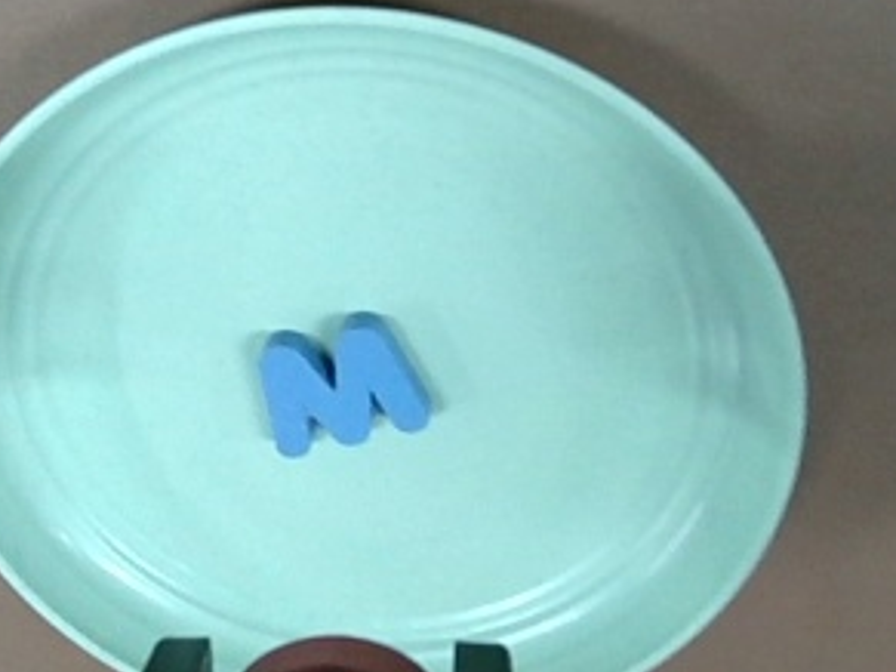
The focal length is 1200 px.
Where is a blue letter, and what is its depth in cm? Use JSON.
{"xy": [337, 389], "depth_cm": 28.2}
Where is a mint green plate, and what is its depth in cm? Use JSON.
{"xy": [254, 174], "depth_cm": 26.4}
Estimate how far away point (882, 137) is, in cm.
25.8
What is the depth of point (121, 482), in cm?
30.7
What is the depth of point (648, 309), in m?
0.274
